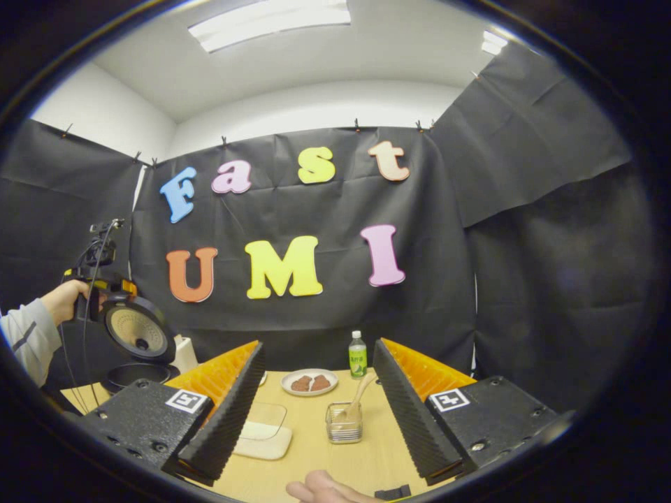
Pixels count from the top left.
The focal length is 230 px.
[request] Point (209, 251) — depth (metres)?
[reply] That's 0.972 metres.
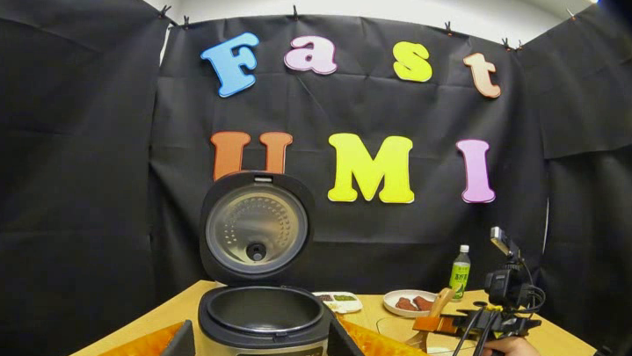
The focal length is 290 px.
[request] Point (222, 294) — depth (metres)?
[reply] That's 0.427 metres.
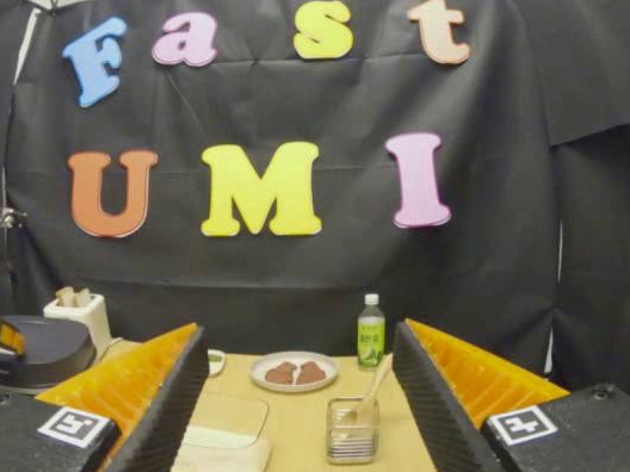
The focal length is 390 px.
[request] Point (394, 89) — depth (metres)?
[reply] That's 1.032 metres.
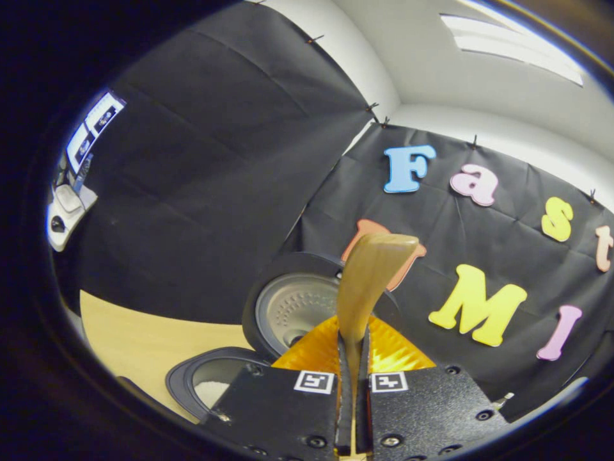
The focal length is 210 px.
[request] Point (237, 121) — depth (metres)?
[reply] That's 0.653 metres.
